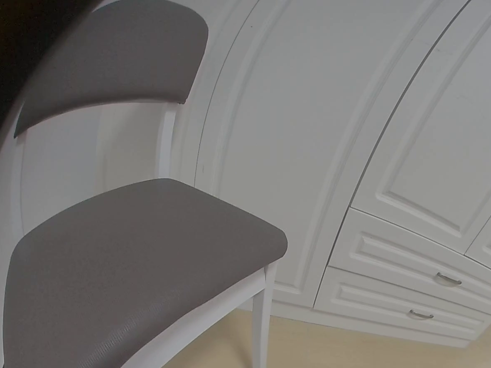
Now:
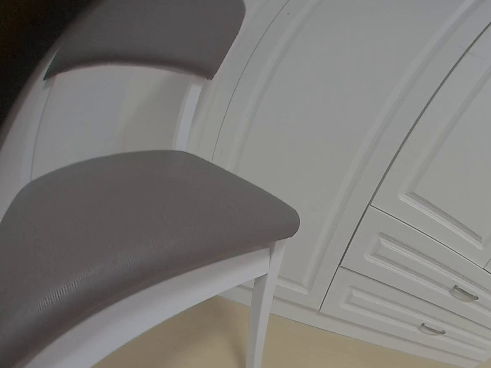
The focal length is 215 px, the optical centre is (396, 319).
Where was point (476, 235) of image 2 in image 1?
[454, 224]
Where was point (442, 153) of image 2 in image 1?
[415, 151]
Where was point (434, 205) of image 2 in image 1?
[411, 201]
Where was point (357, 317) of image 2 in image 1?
[349, 310]
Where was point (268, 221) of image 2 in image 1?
[261, 249]
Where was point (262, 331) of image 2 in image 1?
[264, 336]
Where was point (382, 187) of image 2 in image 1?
[360, 189]
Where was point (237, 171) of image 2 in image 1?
[220, 187]
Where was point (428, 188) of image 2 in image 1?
[404, 186]
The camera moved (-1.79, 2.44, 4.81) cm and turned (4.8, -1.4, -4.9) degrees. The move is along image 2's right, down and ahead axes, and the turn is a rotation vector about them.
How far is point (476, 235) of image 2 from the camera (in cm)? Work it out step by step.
Same point in image 1: (454, 224)
Lens distortion: too large to triangulate
Estimated depth ≈ 57.0 cm
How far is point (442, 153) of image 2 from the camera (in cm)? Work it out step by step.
Same point in image 1: (415, 151)
Lens distortion: too large to triangulate
Estimated depth ≈ 41.8 cm
